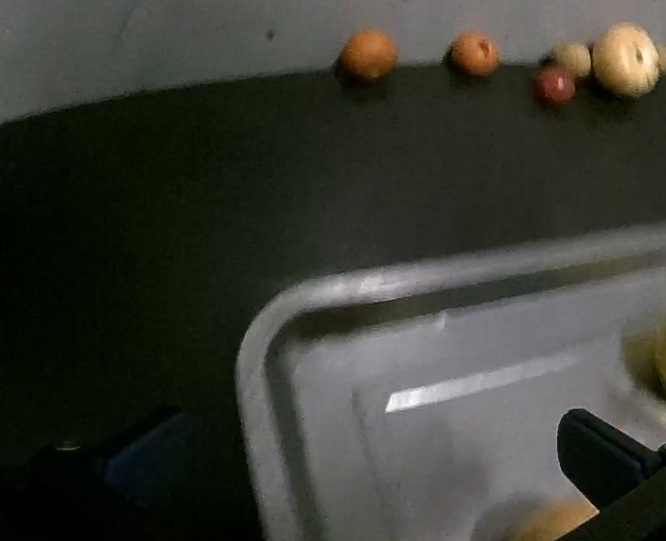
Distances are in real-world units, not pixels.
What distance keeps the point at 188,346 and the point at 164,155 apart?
116mm

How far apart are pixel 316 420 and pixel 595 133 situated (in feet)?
0.82

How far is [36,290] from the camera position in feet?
0.82

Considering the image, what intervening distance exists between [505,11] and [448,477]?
0.29 m

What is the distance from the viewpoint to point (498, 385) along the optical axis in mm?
231

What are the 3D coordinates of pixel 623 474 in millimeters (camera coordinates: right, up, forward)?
(56, -40, 94)

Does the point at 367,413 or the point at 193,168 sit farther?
the point at 193,168

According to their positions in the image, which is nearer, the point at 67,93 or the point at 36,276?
the point at 36,276

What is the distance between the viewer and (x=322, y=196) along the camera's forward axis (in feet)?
0.94

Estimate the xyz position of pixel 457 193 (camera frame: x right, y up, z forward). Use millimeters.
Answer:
(65, 40, 289)

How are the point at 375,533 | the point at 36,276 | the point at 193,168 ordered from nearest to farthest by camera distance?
1. the point at 375,533
2. the point at 36,276
3. the point at 193,168

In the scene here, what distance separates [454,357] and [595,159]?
16.5 centimetres

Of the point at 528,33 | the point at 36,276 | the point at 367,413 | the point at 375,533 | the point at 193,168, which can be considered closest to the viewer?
the point at 375,533

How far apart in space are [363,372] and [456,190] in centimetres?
11.5

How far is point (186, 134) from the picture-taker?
12.11 inches

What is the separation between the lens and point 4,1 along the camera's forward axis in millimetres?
256

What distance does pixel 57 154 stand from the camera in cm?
29.8

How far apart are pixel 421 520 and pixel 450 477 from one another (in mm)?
21

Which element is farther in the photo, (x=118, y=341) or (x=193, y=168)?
(x=193, y=168)

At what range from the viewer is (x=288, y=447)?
0.20 m

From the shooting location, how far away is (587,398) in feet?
0.75

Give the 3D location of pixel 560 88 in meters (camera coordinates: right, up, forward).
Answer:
(0.141, 0.116, 0.324)

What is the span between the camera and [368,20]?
32.2 centimetres
